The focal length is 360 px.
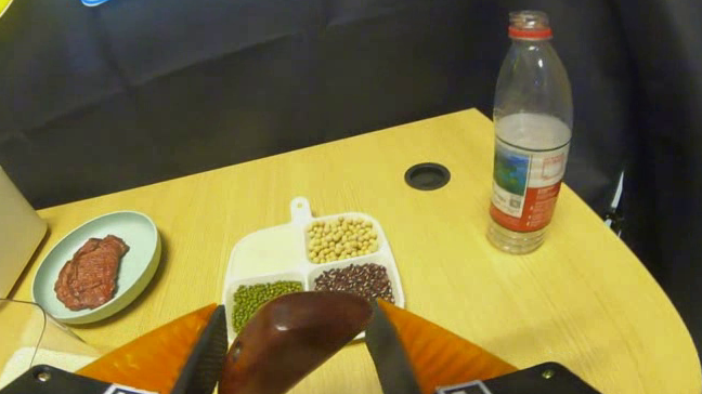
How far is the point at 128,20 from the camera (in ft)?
1.165

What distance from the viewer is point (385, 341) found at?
0.128 meters

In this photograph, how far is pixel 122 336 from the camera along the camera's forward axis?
0.261 meters

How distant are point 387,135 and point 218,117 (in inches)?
9.72

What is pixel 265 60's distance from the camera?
42.8cm

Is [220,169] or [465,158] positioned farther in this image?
[220,169]

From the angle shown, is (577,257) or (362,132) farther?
(362,132)

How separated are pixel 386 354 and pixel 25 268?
1.807 ft

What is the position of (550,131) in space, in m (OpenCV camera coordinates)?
(0.133, -0.043, 0.197)

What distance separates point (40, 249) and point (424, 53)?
0.692 meters

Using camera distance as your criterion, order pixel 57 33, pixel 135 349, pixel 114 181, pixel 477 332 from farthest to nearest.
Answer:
pixel 114 181, pixel 57 33, pixel 477 332, pixel 135 349

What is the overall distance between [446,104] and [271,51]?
0.905 ft

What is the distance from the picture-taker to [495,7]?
41.5cm

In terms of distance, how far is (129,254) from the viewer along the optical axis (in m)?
0.351

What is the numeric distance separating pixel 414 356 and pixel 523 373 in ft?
0.128

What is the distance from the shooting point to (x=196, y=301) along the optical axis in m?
0.294

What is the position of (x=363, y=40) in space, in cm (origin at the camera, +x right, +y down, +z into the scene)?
(2.4, -23.9, 43.0)

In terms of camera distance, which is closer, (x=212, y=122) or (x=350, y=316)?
(x=350, y=316)

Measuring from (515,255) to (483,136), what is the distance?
0.209 meters

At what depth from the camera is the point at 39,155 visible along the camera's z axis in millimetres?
451

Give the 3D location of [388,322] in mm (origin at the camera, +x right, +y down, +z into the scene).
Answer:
(17, 58, 134)

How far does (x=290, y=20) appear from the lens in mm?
401

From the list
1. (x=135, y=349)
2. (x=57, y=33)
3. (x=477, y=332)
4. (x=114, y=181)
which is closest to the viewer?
(x=135, y=349)
